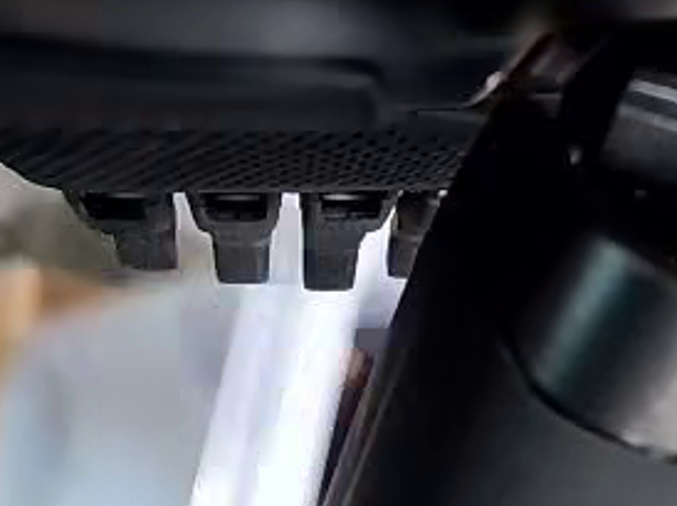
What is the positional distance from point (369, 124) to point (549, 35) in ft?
0.058

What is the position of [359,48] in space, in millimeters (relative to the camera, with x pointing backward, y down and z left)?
(-58, -15, -1)

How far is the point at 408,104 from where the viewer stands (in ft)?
0.213

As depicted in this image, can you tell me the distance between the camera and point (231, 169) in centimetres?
9.2

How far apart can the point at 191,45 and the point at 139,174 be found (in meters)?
0.039

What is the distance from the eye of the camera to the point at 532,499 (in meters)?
0.065

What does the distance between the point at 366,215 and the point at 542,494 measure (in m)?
0.083

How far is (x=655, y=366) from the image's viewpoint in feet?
0.193

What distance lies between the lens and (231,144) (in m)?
0.085

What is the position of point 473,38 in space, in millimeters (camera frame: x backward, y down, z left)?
(-57, -15, -10)

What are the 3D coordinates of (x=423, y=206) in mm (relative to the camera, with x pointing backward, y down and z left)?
(-139, -8, -15)

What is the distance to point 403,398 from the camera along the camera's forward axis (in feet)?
0.242

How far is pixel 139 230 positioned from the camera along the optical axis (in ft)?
0.458

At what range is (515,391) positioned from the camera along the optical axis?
64 mm

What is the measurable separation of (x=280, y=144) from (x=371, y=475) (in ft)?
0.124

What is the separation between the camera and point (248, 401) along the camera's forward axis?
0.882 ft

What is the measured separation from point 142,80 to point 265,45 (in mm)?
11
